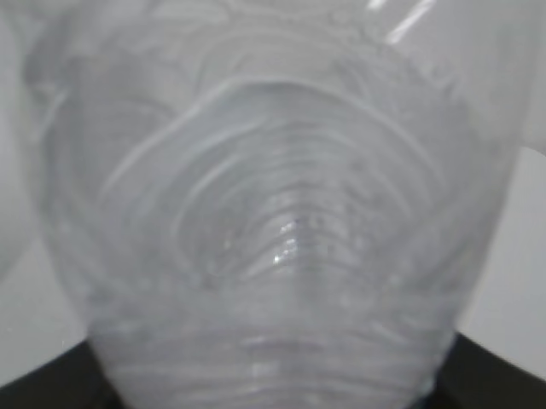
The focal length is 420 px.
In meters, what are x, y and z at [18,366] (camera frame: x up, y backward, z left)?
(-0.102, -0.242, 0.147)

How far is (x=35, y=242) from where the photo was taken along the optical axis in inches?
11.74

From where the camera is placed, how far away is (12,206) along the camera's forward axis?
315 mm

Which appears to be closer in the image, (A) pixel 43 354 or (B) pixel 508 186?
(A) pixel 43 354

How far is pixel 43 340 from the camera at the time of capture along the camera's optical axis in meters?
0.254

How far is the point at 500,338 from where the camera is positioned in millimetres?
308

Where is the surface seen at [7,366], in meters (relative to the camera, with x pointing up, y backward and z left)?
(-0.102, -0.241, 0.153)

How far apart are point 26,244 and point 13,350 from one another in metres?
0.077

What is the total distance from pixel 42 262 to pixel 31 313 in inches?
1.49

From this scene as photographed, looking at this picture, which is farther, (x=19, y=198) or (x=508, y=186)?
(x=508, y=186)

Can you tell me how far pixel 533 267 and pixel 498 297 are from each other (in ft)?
0.182

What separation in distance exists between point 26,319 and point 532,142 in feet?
1.651

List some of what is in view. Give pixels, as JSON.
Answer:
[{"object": "Nongfu Spring water bottle", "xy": [274, 221]}]

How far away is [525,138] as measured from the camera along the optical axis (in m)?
0.466

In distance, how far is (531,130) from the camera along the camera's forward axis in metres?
0.459

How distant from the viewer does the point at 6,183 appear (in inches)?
12.91

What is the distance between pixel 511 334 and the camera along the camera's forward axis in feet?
1.023
